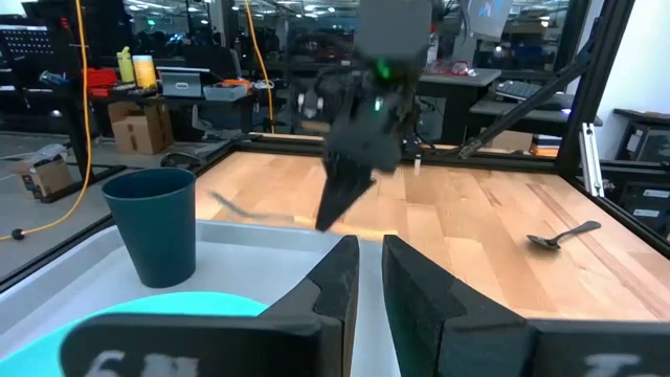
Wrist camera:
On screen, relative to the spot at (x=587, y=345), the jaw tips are higher.
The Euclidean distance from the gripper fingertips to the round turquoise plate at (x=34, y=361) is 294 millimetres.
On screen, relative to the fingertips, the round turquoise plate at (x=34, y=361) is lower.
